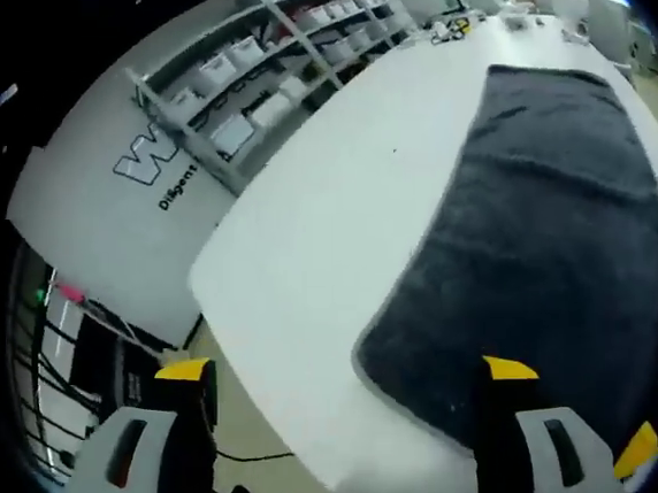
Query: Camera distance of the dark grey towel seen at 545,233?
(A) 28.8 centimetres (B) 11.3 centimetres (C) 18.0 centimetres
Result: C
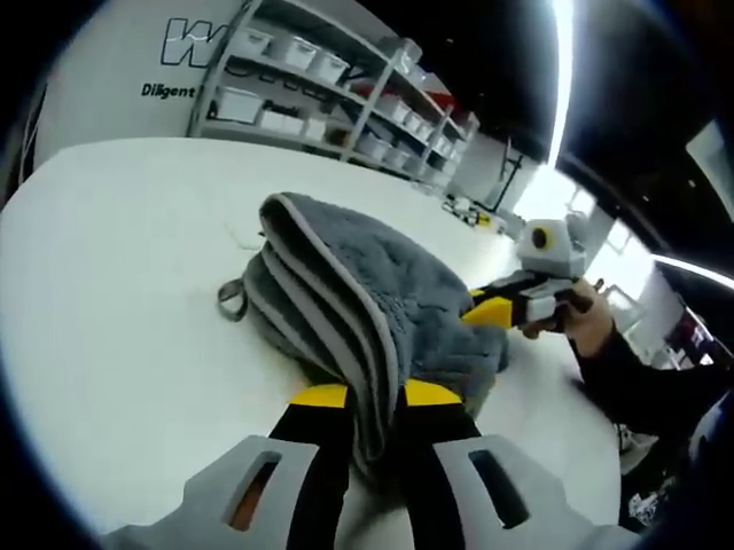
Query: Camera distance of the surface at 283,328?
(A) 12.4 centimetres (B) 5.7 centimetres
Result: A
